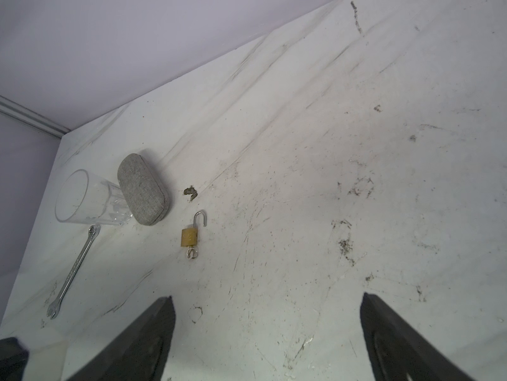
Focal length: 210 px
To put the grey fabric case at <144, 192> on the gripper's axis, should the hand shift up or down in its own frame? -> It's down in the gripper's frame.
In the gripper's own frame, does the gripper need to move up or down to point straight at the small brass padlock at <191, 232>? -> The gripper should go down.
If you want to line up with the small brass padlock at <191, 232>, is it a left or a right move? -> Pretty sure it's left.
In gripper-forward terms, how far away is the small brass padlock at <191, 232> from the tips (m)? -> Approx. 0.196 m.
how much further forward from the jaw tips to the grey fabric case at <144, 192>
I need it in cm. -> 25.1 cm along the approach axis.
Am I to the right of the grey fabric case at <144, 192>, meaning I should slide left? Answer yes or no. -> Yes.
